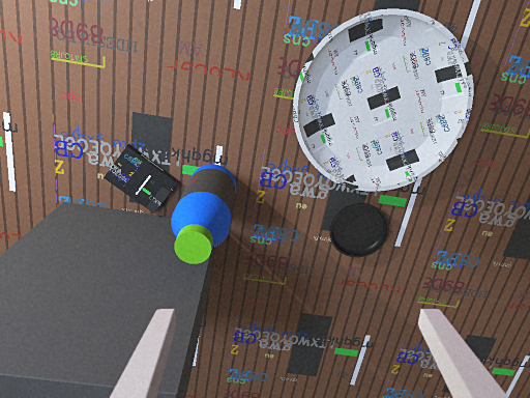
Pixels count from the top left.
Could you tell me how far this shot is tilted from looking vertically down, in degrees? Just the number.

22

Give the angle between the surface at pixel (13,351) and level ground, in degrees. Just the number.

90

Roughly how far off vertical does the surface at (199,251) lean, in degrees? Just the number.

90

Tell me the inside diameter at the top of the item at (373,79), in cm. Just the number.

17

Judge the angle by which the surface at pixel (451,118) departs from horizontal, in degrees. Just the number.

38

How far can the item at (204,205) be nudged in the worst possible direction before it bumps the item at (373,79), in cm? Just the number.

8

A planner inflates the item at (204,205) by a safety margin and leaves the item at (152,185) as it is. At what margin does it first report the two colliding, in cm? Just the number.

1

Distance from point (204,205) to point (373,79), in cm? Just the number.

21

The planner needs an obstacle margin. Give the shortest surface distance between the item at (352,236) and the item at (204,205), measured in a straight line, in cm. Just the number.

12

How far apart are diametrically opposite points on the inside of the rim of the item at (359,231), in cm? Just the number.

6

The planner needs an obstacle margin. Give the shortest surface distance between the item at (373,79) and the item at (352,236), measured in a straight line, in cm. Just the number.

2

